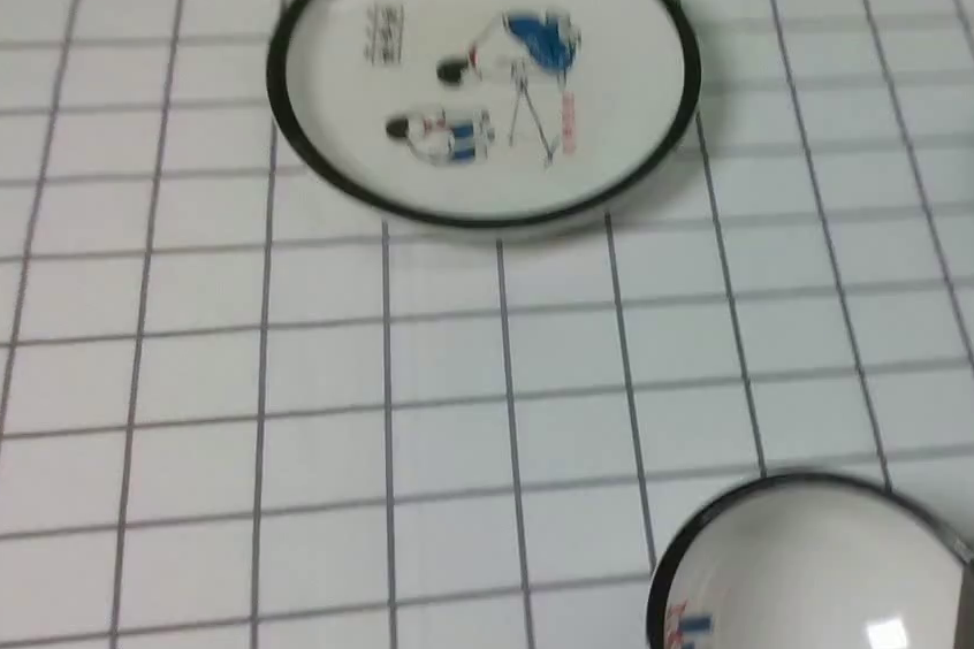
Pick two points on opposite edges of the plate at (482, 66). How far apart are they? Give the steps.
Physical size ~ 18.4 cm
Edge pixels: (268, 87), (699, 87)
Size in pixels = 699 - 268 = 431 px
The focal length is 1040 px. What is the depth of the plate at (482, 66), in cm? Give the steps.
Distance from the camera = focal length * physical size / size in pixels = 1040 * 18.4 / 431 = 44.4 cm
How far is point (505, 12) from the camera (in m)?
0.495
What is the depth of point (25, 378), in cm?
40.0
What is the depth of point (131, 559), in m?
0.372
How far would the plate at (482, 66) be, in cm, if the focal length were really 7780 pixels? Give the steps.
Distance from the camera = focal length * physical size / size in pixels = 7780 * 18.4 / 431 = 332.1 cm
